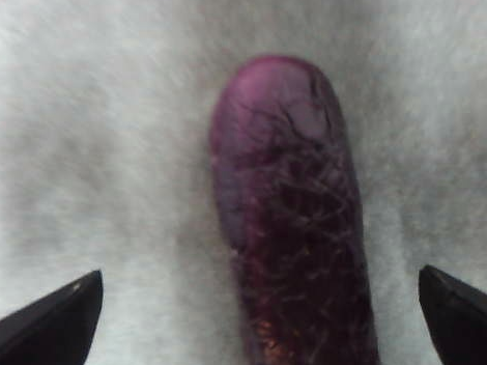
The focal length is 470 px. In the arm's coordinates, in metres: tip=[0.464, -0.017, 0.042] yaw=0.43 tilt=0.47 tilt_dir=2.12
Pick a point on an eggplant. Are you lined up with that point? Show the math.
Eggplant: pixel (296, 251)
Where the gripper would land: (262, 283)
Error right in the picture ≈ 0.010 m
Error up in the picture ≈ 0.009 m
Picture right, in the arm's axes = (cos(yaw), sin(yaw)) = (cos(0.43), sin(0.43)) = (0.909, 0.417)
Picture up, in the arm's axes = (-sin(yaw), cos(yaw)) = (-0.417, 0.909)
Move = error right × picture right + error up × picture up = 0.010 × (0.909, 0.417) + 0.009 × (-0.417, 0.909) = (0.005, 0.012) m
Target = tip + move = (0.464, -0.017) + (0.005, 0.012) = (0.469, -0.005) m
Distance to move = √(0.005² + 0.012²) = 0.013 m
Lined up (within 0.02 m)? 0.013 < 0.02, so yes
